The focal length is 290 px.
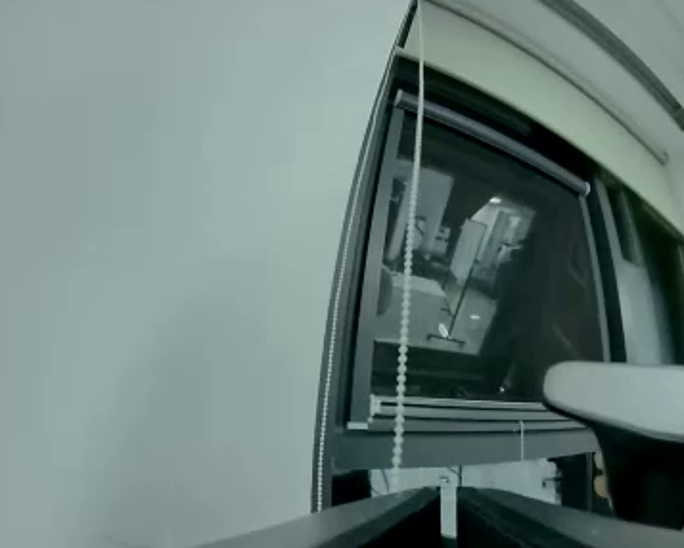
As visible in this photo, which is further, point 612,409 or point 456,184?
point 456,184

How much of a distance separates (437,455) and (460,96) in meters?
0.857

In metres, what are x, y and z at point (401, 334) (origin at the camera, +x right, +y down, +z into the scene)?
(0.099, 0.103, 0.485)

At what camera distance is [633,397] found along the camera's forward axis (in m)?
0.066

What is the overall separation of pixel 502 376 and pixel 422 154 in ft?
1.755

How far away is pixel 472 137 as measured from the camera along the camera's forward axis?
2.247 ft

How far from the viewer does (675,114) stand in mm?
825

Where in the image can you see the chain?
(407, 265)

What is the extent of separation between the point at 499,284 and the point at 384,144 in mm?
398

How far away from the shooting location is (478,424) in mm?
420

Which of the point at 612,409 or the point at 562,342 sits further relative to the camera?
the point at 562,342

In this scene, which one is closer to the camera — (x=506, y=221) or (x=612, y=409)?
(x=612, y=409)

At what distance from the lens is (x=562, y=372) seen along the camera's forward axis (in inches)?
3.71

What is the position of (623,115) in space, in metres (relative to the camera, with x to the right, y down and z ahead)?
(1.147, -0.826, 0.868)

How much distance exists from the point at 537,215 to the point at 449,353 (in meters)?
0.468

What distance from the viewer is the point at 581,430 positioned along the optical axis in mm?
419

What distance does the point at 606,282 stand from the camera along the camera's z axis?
0.564 m

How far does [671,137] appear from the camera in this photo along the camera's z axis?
83.0 cm
